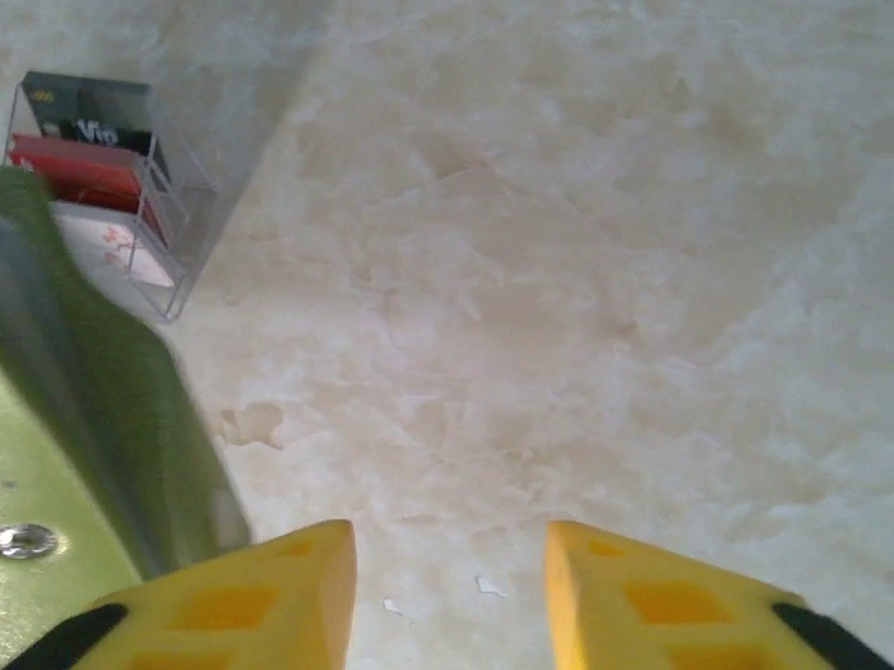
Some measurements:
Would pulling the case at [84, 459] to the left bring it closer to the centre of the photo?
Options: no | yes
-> no
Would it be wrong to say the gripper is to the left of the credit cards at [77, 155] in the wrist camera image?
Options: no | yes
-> yes
